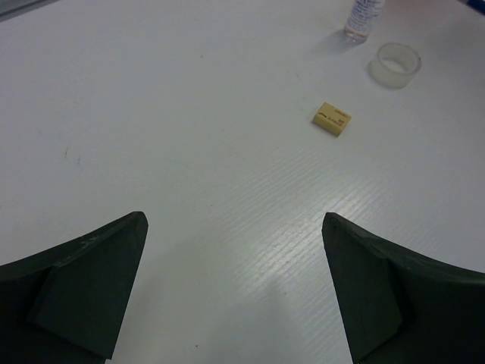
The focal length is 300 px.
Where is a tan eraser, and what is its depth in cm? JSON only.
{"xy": [332, 118], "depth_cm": 29.7}
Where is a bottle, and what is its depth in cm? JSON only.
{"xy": [362, 19], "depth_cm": 33.4}
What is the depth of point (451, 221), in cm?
27.0
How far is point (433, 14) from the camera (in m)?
0.39
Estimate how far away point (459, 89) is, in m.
0.33
